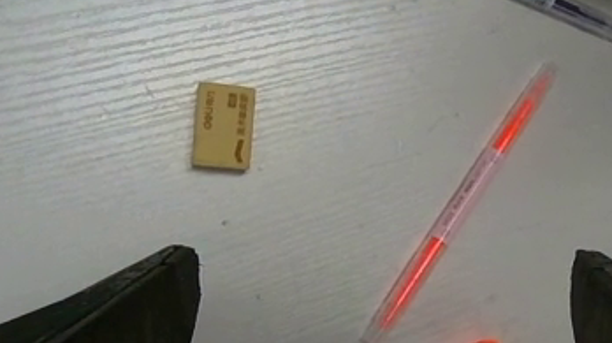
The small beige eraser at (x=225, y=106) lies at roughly 26.7 centimeters from the camera.
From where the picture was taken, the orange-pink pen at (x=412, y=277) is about 30.3 centimeters away.
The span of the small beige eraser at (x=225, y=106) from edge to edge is 2.1 centimeters.
